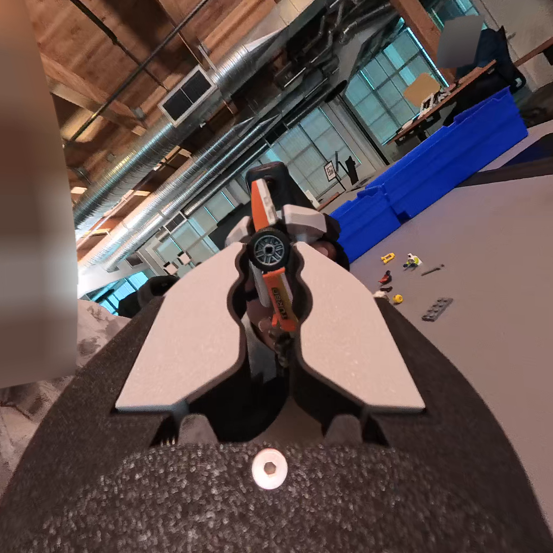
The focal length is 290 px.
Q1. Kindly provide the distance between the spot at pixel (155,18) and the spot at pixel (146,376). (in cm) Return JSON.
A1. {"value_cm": 418.0}

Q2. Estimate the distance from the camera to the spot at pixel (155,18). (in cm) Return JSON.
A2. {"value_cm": 293.9}

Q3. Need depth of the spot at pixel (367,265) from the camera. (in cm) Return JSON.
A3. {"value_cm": 58.0}

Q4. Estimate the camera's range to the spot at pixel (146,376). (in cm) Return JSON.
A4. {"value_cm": 6.9}

